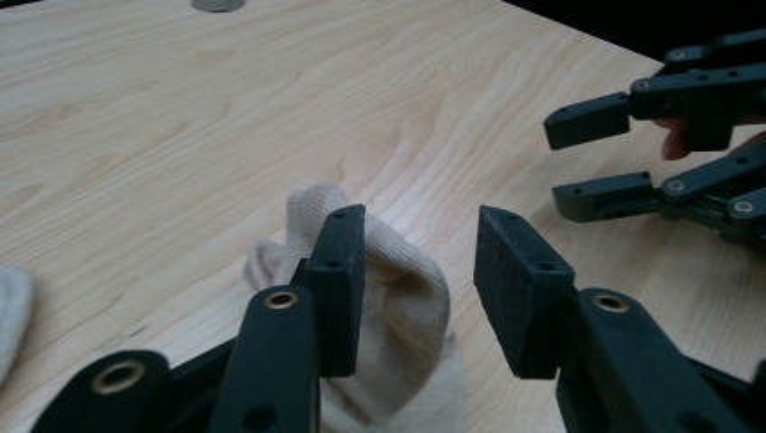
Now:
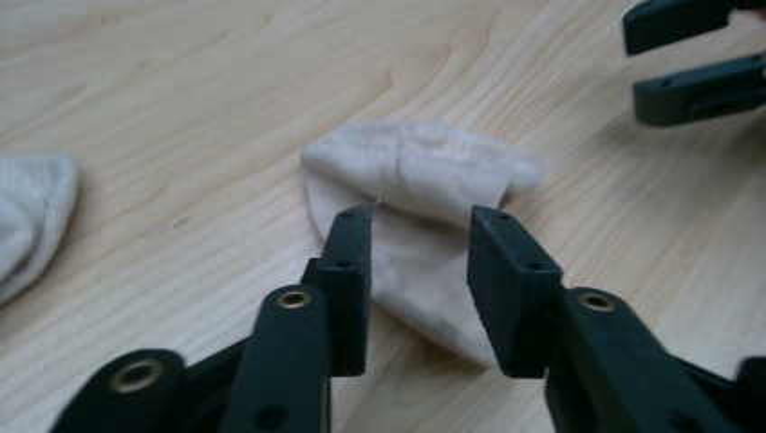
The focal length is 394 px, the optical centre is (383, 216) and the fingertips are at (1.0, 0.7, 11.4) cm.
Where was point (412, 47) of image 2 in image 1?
[363, 135]
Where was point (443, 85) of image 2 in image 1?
[392, 174]
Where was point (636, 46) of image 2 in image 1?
[558, 143]
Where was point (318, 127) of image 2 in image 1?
[274, 223]
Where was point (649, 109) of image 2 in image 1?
[567, 207]
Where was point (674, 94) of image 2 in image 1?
[586, 198]
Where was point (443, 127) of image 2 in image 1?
[388, 221]
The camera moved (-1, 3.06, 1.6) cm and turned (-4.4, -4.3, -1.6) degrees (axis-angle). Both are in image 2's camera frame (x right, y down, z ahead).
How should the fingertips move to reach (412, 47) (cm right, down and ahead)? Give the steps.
In image 1: (363, 135)
Lens distortion: small
Without the rotation = (363, 135) rotated by (4.4, 4.3, 1.6) degrees = (395, 103)
Shift in y = 103 - 47 = 56 px
Pixels from centre = 103 - 216 = -113 px
Depth = (focal length * move down - pixels from centre * move ahead) / shift = (394 * 3.06 - (-113) * 1.6) / 56 = (1205.64 - (-180.8)) / 56 = 1386.44 / 56 = 24.8 cm
Right of the camera = (x - centre x) * depth / focal length = (412 - 383) * 24.8 / 394 = 1.8 cm
Down from the camera = (y - centre y) * depth / focal length = (47 - 216) * 24.8 / 394 = -10.6 cm
From the fingertips = (right, down, depth) - fingertips = (1.8, -10.6, 24.8) - (1.0, 0.7, 11.4) = (0.8, -11.3, 13.4) cm
Between the fingers? no
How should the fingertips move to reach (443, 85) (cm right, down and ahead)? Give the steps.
In image 1: (392, 174)
Lens distortion: small
Without the rotation = (392, 174) rotated by (4.4, 4.3, 1.6) degrees = (424, 143)
Shift in y = 143 - 85 = 58 px
Pixels from centre = 143 - 216 = -73 px
Depth = (focal length * move down - pixels from centre * move ahead) / shift = (394 * 3.06 - (-73) * 1.6) / 58 = (1205.64 - (-116.8)) / 58 = 1322.44 / 58 = 22.8 cm
Right of the camera = (x - centre x) * depth / focal length = (443 - 383) * 22.8 / 394 = 3.5 cm
Down from the camera = (y - centre y) * depth / focal length = (85 - 216) * 22.8 / 394 = -7.6 cm
From the fingertips = (right, down, depth) - fingertips = (3.5, -7.6, 22.8) - (1.0, 0.7, 11.4) = (2.5, -8.3, 11.4) cm
Between the fingers? no
